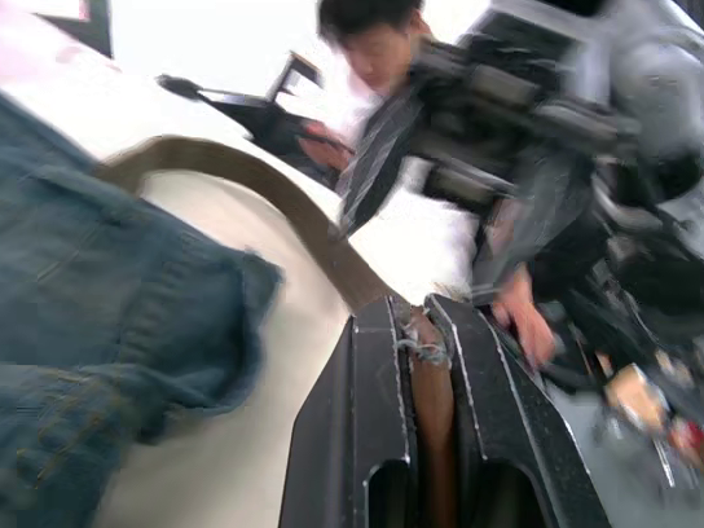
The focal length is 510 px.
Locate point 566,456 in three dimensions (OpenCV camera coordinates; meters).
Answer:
(0.026, 0.023, 0.059)

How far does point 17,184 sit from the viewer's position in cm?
25.9

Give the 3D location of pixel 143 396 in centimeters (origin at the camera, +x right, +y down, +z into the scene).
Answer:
(-7.2, 4.6, 17.6)

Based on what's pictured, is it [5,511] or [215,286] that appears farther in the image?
[215,286]

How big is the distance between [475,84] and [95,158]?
265mm

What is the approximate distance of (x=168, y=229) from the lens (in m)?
0.282

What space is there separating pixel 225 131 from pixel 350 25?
0.316 metres

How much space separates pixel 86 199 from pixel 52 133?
10.4 cm

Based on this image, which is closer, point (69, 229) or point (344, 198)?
point (344, 198)

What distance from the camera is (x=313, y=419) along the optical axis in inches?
2.52

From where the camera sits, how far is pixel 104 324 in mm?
202

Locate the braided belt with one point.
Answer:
(280, 203)

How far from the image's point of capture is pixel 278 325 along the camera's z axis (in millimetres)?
303

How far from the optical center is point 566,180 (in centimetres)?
16.0

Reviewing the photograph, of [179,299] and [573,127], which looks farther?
[179,299]

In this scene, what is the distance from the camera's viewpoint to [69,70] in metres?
0.483

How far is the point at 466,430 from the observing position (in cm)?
6.1
